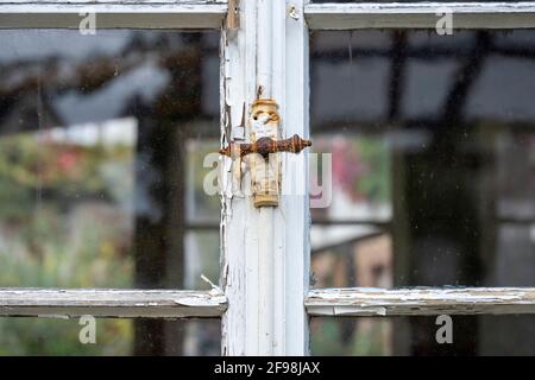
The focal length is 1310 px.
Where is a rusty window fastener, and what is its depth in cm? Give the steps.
Location: (268, 146)
Edges: (219, 151), (310, 143)
Size in pixels = sqrt((310 - 219)^2 + (151 - 143)^2) = 91 px
Real size ≈ 10.2 cm
Distance = focal length * real size / size in pixels = 1310 * 10.2 / 91 = 146.8 cm
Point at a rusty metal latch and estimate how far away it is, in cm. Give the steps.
Location: (264, 152)
Edges: (259, 207), (266, 99)
Size in pixels = sqrt((266 - 259)^2 + (207 - 99)^2) = 108 px
Real size ≈ 12.0 cm
Distance = focal length * real size / size in pixels = 1310 * 12.0 / 108 = 145.6 cm
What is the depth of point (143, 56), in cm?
178.6
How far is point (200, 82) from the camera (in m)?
1.731
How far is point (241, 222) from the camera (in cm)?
145.9
